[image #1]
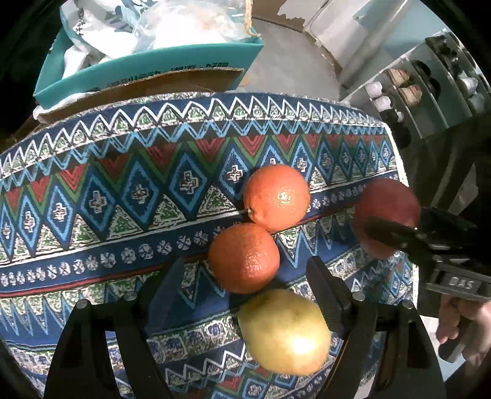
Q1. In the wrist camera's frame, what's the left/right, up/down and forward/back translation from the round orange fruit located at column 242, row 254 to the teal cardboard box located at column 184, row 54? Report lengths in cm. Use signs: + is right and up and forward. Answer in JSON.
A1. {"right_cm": -7.7, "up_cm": 22.7, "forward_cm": 7.3}

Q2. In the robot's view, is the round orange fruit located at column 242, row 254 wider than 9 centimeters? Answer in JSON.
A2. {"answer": false}

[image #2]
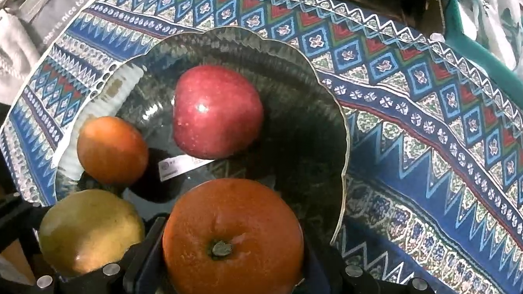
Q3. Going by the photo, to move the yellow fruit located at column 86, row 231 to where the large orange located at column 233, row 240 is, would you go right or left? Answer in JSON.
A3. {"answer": "right"}

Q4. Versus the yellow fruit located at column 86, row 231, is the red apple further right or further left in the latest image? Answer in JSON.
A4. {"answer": "right"}

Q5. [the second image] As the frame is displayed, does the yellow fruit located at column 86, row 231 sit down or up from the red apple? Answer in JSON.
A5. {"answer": "down"}

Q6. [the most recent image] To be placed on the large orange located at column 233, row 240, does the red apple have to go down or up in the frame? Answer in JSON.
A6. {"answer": "down"}

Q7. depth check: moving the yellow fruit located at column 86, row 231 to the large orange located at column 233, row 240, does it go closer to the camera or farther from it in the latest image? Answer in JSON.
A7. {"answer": "closer"}

